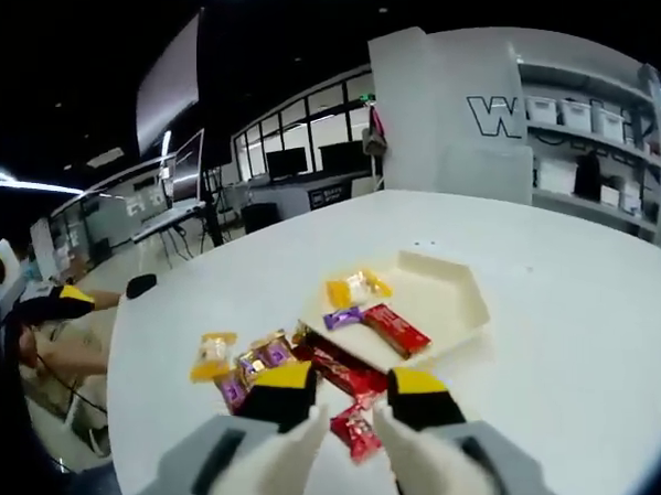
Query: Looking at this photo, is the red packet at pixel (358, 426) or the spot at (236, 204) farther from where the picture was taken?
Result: The spot at (236, 204) is further.
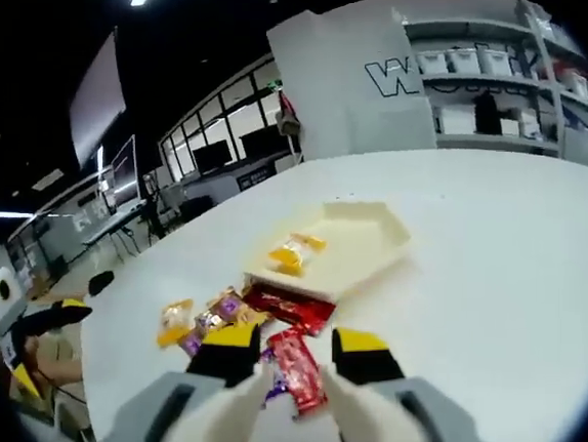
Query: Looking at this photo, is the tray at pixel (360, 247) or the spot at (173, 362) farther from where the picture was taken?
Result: The tray at pixel (360, 247) is further.
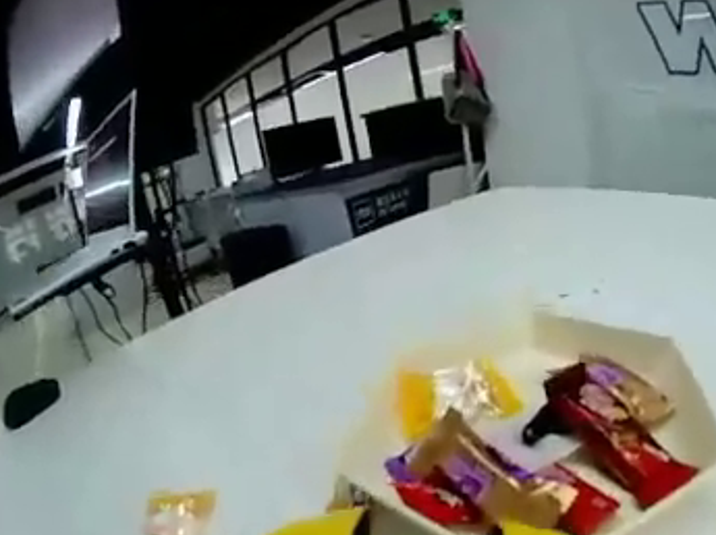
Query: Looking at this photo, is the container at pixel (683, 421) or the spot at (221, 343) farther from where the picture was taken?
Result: The spot at (221, 343) is further.
